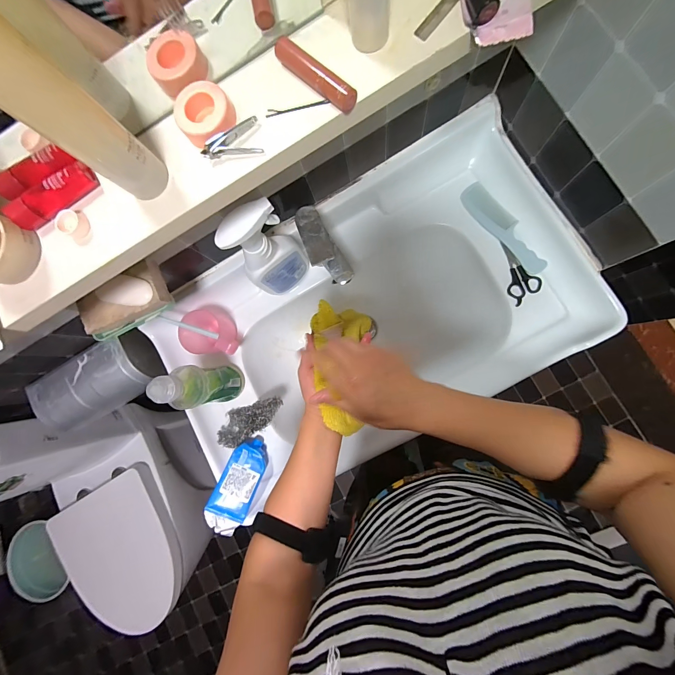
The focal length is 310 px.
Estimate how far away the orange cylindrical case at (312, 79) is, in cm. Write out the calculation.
Opposite edges: (275, 43), (355, 105)
True span ≈ 8.9 cm
Apparent span = sqrt((355 - 275)^2 + (105 - 43)^2) = 101 px
Depth = focal length * true span / apparent span = 310 * 8.9 / 101 = 27.3 cm
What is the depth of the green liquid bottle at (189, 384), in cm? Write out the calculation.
Opposite edges: (146, 395), (243, 375)
True span ≈ 18.1 cm
Apparent span = sqrt((243 - 146)^2 + (395 - 375)^2) = 99 px
Depth = focal length * true span / apparent span = 310 * 18.1 / 99 = 56.7 cm
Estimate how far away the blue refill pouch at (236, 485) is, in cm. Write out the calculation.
Opposite edges: (262, 437), (214, 532)
True span ≈ 21.1 cm
Apparent span = sqrt((262 - 214)^2 + (532 - 437)^2) = 106 px
Depth = focal length * true span / apparent span = 310 * 21.1 / 106 = 61.7 cm
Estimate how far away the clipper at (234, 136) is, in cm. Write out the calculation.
Opposite edges: (206, 157), (262, 148)
True span ≈ 5.2 cm
Apparent span = sqrt((262 - 206)^2 + (157 - 148)^2) = 57 px
Depth = focal length * true span / apparent span = 310 * 5.2 / 57 = 28.3 cm
